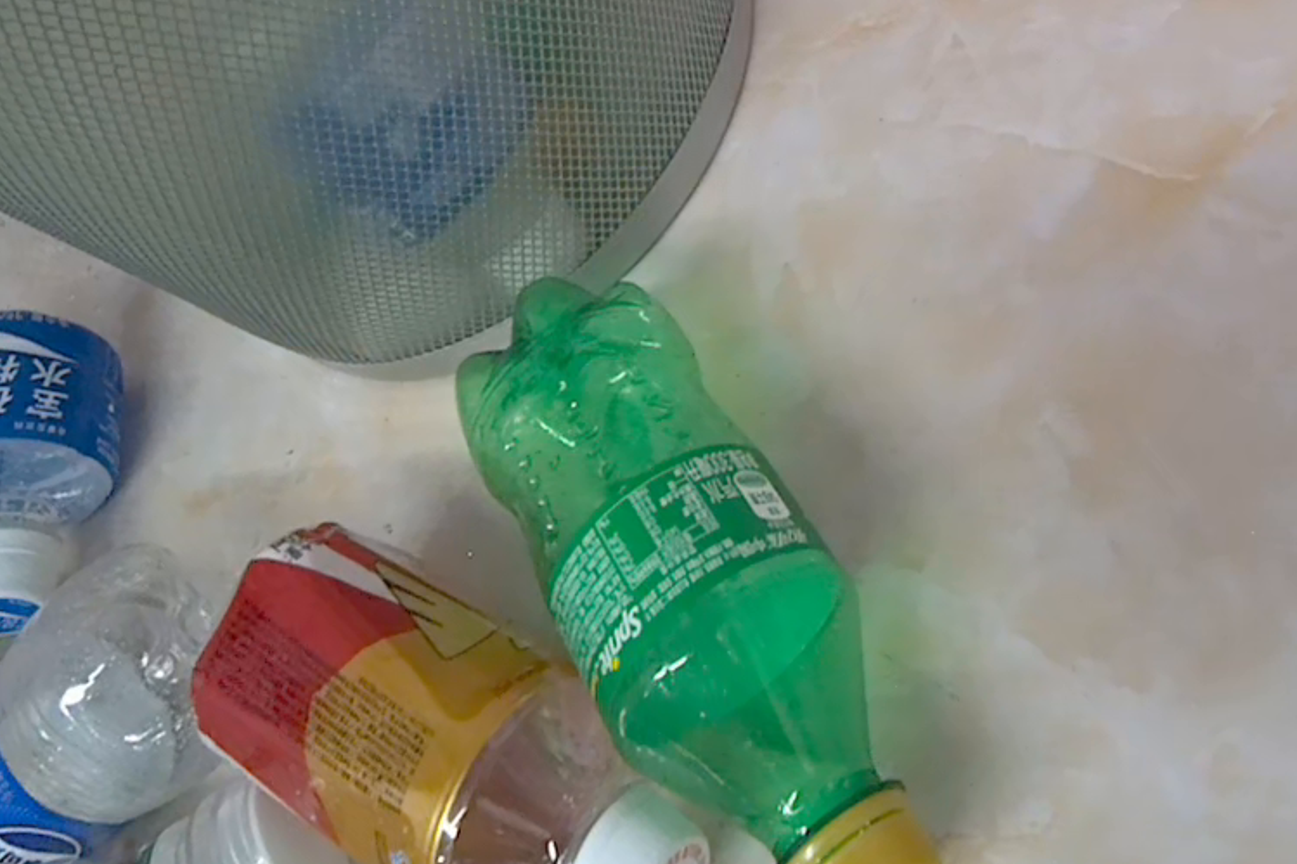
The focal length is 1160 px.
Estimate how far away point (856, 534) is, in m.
0.295
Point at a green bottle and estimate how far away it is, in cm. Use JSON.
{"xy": [703, 603], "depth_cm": 24.0}
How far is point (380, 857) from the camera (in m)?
0.258
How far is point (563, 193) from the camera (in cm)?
32.8
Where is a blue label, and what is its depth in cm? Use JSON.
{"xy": [11, 373], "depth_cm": 37.6}
